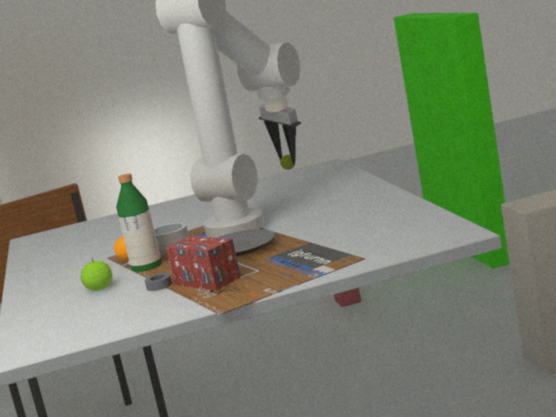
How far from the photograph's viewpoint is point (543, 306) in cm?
302.5

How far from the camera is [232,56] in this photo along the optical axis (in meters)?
2.24

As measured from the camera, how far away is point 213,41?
214.5cm

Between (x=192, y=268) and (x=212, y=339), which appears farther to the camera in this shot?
(x=212, y=339)

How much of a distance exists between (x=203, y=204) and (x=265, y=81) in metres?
0.45

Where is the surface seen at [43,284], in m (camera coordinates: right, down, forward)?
(-0.534, 0.173, 2.151)

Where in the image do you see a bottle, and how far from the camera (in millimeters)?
(136, 227), 2059 millimeters

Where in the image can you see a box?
[203,262]

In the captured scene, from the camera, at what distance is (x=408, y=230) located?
199.7cm

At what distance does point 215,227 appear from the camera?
220.5cm

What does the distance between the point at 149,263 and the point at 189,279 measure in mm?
207

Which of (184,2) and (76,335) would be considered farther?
(184,2)

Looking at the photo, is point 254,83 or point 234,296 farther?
point 254,83

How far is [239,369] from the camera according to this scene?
11.858 feet

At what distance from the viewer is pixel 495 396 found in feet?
9.88

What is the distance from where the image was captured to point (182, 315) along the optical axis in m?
1.76

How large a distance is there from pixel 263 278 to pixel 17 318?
20.42 inches

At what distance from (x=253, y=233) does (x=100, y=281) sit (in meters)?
0.37

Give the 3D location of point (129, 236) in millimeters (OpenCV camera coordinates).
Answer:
(-324, 62, 2067)
